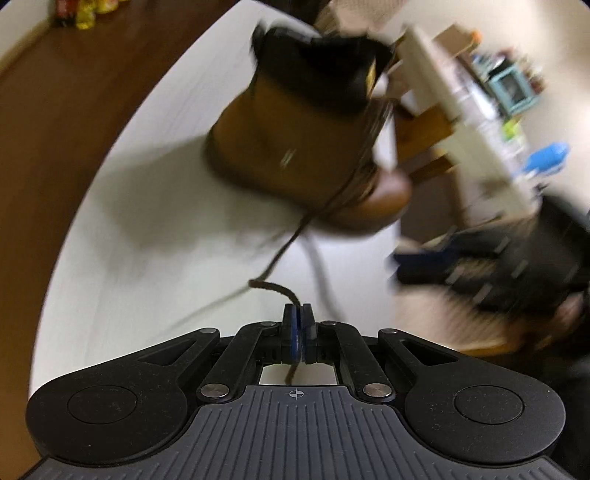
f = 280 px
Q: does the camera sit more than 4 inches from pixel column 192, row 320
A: Yep.
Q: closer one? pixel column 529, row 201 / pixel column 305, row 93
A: Pixel column 305, row 93.
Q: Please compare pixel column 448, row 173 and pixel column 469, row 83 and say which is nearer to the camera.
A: Pixel column 469, row 83.
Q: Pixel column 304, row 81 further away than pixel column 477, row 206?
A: Nope.
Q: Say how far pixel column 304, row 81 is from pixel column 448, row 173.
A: ~91 inches.
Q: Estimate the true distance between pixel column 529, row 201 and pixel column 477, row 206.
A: ~32 inches.
